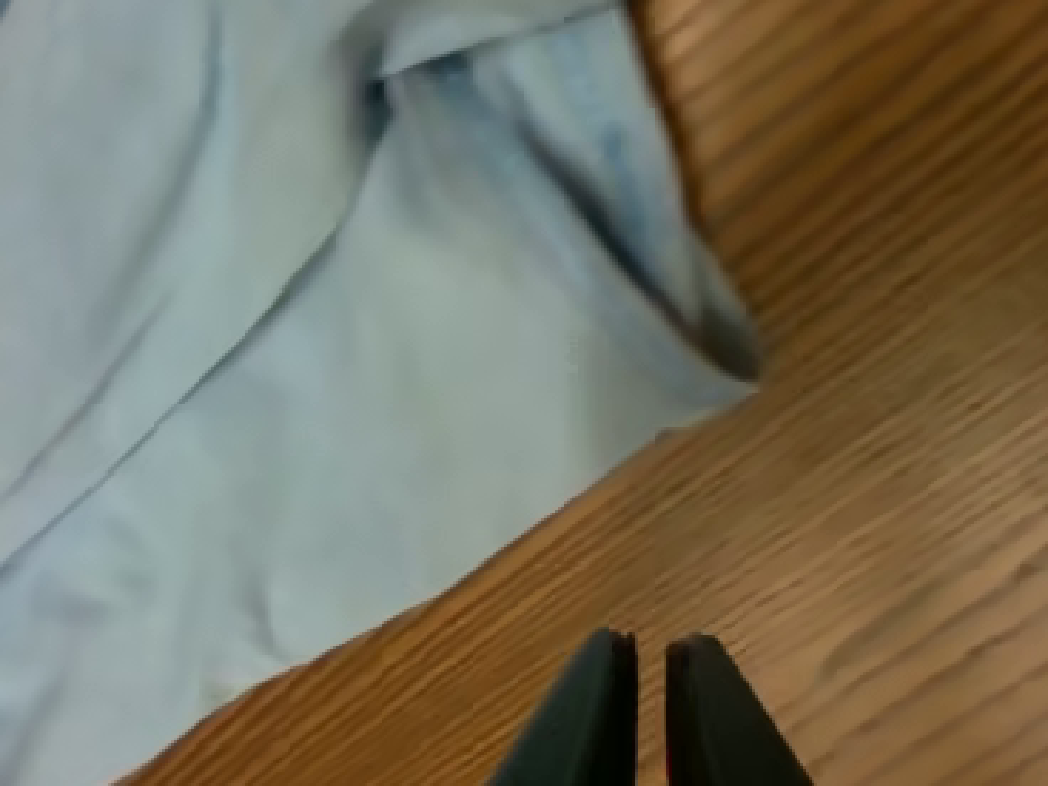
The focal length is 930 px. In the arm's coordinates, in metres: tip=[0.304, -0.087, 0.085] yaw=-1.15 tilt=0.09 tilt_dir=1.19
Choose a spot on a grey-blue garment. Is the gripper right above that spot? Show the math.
Grey-blue garment: pixel (234, 286)
Spot straight below the gripper: (679, 354)
Error right in the picture ~ -0.090 m
Error up in the picture ~ 0.010 m
Picture right, in the arm's axes = (cos(yaw), sin(yaw)) = (cos(-1.15), sin(-1.15)) = (0.408, -0.913)
Picture up, in the arm's axes = (-sin(yaw), cos(yaw)) = (0.913, 0.408)
Move = error right * picture right + error up * picture up = -0.090 * (0.408, -0.913) + 0.010 * (0.913, 0.408) = (-0.028, 0.086) m
New position = tip + move = (0.304, -0.087) + (-0.028, 0.086) = (0.276, -0.001) m
Length of the move = sqrt((-0.028)**2 + 0.086**2) = 0.090 m
Lined up (within 0.02 m)? 0.090 >= 0.02, so no
